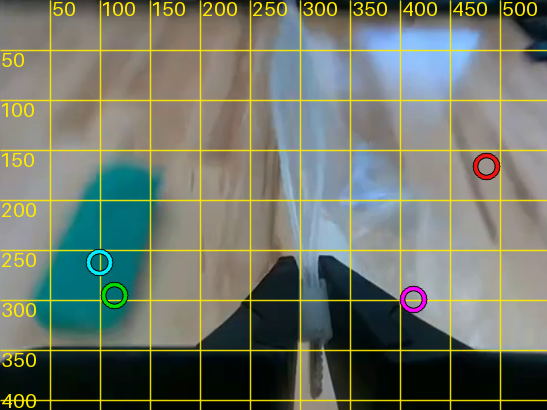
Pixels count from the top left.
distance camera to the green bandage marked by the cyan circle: 202 mm.
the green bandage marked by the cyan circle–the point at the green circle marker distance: 22 mm.
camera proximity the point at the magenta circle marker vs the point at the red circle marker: The point at the magenta circle marker.
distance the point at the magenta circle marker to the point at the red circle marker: 146 mm.
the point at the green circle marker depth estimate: 194 mm.
